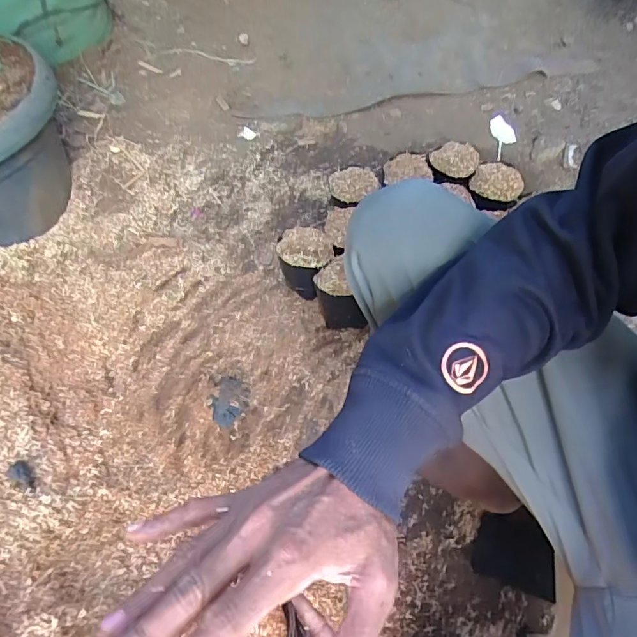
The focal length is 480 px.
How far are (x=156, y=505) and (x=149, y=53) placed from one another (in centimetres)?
113.0

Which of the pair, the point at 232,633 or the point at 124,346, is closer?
the point at 232,633

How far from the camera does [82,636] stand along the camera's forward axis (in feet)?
1.73

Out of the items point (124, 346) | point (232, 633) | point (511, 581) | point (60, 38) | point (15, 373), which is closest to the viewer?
point (232, 633)

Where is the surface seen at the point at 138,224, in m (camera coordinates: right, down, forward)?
(-0.378, -0.197, 1.001)

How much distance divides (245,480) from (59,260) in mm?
563

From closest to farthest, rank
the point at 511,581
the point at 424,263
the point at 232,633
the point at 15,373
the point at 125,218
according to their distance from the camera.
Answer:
the point at 232,633, the point at 424,263, the point at 511,581, the point at 15,373, the point at 125,218

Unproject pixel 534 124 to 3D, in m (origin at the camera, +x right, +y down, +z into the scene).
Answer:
(0.420, -0.378, 0.927)

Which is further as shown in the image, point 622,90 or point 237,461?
point 622,90

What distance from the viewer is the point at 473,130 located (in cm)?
102.1

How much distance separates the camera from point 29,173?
0.82 metres

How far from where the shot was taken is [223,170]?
43.40 inches

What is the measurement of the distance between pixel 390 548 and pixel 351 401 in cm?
9.2

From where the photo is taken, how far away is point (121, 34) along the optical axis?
129.2cm

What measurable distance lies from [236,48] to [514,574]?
140.7 cm

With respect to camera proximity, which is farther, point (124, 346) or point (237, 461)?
point (124, 346)

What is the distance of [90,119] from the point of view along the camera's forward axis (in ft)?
3.50

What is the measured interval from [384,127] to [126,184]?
574 mm

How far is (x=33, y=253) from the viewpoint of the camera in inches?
35.57

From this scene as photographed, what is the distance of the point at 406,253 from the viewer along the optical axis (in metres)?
0.39

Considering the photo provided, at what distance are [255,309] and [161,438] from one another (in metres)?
0.28

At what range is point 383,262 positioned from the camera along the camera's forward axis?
392 millimetres

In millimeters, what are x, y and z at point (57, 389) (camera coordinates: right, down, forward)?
(-431, 118, 789)
